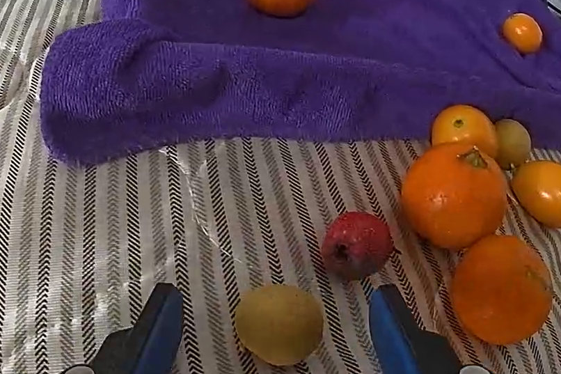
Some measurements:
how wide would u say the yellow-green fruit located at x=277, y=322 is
Probably around 2.5 cm.
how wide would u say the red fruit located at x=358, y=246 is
Probably around 2.2 cm.
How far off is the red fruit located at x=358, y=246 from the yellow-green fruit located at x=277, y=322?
About 3.7 cm, straight-line.
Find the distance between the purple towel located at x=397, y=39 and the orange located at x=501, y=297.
It comes to 17.2 cm.
